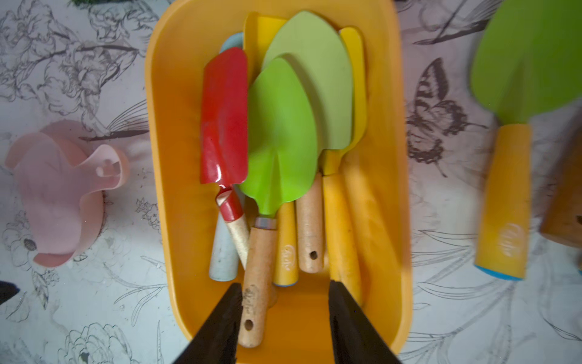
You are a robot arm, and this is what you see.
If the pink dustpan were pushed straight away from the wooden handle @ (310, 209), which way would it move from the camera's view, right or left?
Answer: left
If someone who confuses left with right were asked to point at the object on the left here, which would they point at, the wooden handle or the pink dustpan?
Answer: the wooden handle
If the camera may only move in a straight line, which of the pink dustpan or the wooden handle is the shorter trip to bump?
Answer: the wooden handle
